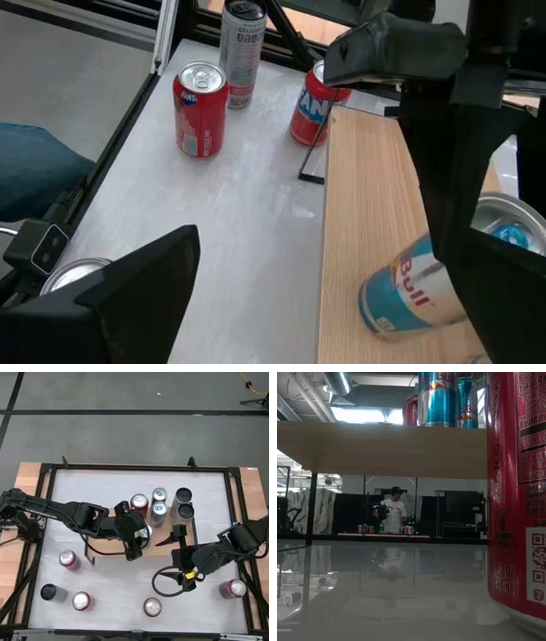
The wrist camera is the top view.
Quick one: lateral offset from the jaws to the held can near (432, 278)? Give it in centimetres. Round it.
right: 7

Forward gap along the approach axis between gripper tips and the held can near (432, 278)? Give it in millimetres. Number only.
64

